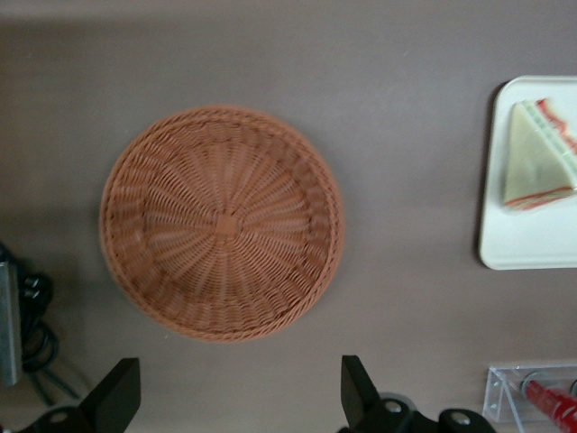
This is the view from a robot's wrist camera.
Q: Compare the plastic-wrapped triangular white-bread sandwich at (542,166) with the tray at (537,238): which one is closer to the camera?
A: The plastic-wrapped triangular white-bread sandwich
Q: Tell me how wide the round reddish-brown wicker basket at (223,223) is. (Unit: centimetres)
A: 29.0 centimeters
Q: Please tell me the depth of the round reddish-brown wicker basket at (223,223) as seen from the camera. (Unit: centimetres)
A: 46.1 centimeters
